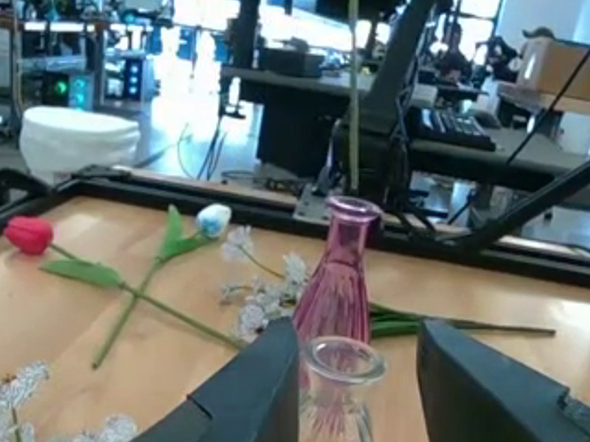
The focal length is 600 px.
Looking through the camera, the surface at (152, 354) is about 46.0 cm away.
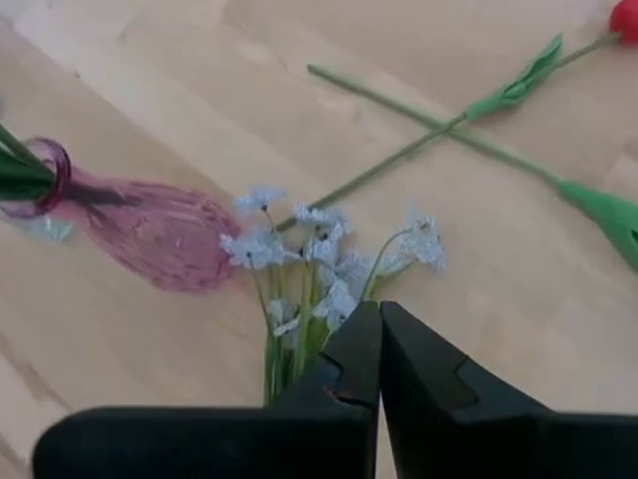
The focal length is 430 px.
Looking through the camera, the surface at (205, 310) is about 30.2 cm away.
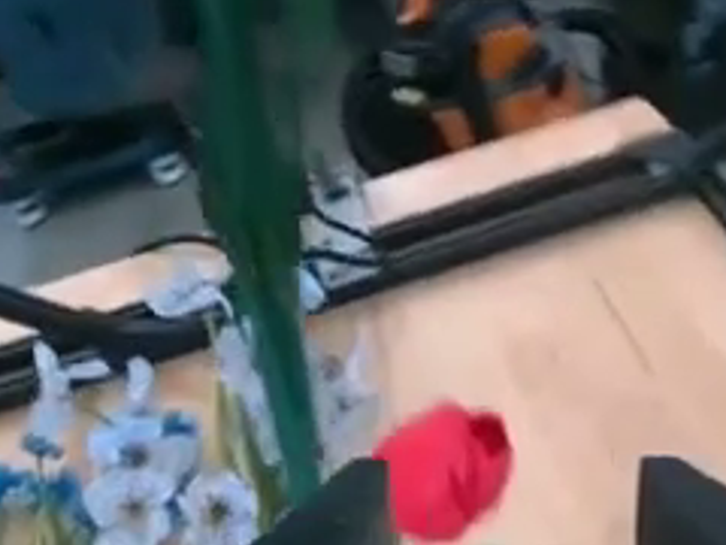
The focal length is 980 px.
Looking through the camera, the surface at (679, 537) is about 8.8 cm away.
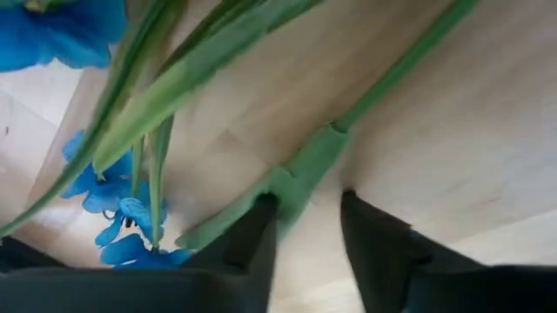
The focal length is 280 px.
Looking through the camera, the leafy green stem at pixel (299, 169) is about 9.7 cm away.
